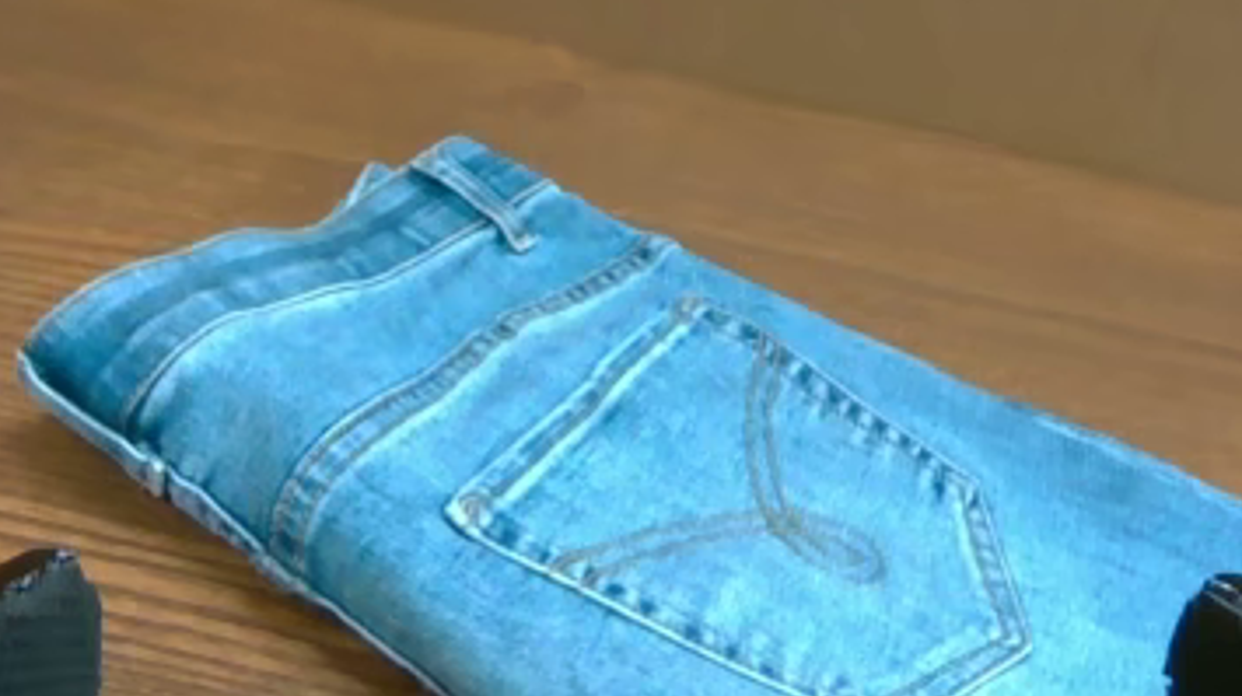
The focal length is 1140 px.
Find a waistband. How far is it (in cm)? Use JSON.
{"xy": [106, 341], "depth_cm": 29.4}
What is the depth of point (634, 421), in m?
0.328
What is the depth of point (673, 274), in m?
0.389
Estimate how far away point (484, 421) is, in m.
0.308
